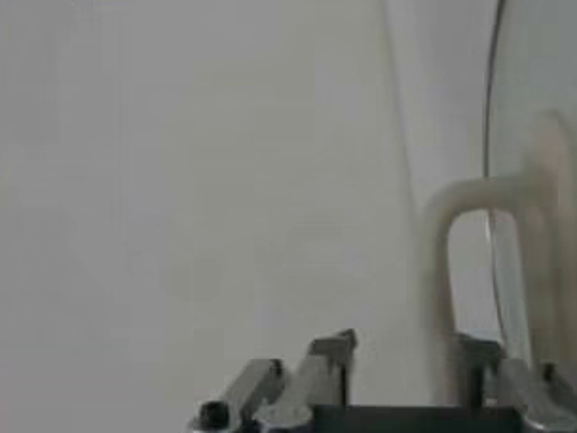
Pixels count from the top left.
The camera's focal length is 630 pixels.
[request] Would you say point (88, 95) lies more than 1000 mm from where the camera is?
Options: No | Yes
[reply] No
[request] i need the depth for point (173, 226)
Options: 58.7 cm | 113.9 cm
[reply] 58.7 cm
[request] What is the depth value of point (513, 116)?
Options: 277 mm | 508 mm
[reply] 277 mm
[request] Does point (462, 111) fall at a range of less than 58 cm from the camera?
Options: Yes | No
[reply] Yes
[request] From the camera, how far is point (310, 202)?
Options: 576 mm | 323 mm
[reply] 576 mm
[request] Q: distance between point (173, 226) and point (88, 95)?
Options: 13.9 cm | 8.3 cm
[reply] 13.9 cm
